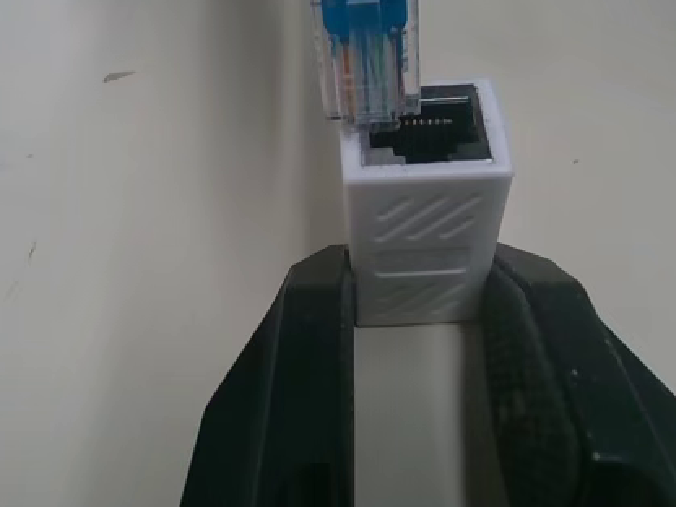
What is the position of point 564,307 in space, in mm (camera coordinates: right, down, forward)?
(26, 6, 73)

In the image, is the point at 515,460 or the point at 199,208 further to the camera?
the point at 199,208

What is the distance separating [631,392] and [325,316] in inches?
1.30

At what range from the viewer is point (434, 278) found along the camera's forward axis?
3.49 inches

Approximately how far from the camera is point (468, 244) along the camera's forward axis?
0.273 feet

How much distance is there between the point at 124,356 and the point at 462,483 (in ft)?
0.176

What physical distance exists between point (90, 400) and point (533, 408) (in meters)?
0.065

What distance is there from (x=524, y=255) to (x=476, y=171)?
2.1cm

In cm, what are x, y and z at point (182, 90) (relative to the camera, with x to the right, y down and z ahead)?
(-3.3, -3.5, 13.8)

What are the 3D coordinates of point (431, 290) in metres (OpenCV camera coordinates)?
(0.013, 0.005, 0.091)

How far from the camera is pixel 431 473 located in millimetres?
88

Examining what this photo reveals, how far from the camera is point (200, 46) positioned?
14.7 centimetres

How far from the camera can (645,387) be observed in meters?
0.064

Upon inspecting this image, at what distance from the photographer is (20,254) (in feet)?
0.371

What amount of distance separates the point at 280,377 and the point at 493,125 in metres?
0.040

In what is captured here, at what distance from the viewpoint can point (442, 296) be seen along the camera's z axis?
0.093 metres

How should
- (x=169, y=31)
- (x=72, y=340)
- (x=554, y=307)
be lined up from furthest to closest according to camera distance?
(x=169, y=31) > (x=72, y=340) > (x=554, y=307)

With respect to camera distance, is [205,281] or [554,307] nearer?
[554,307]

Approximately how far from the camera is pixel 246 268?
0.358 feet

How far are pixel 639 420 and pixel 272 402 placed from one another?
0.036 m

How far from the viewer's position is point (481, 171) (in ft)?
0.245

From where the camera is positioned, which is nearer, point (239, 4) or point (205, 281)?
point (205, 281)

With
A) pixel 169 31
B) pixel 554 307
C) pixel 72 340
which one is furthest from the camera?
pixel 169 31
